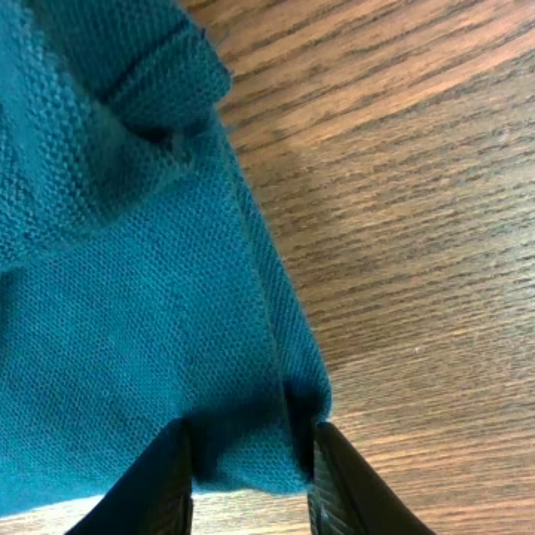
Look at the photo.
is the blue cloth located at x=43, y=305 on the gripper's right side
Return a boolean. False
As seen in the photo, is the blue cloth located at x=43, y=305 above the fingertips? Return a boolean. True.
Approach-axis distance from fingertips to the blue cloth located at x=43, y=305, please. ~16 mm.
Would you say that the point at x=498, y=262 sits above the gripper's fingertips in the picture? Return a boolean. True.
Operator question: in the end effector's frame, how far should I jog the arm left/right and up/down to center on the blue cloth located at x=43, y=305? Left: 45 mm, then up: 22 mm.
